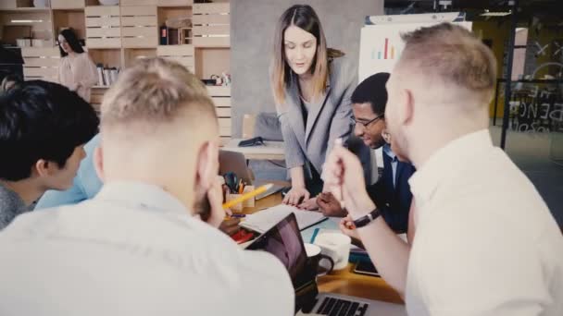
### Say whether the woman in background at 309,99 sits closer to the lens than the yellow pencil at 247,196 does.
no

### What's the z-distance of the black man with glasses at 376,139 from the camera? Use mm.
Around 2364 mm.

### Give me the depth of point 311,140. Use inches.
About 108.1 in.

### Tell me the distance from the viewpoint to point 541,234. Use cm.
It's 142.8 cm away.

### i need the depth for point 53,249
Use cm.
Close to 123.6 cm.

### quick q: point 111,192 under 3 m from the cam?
yes

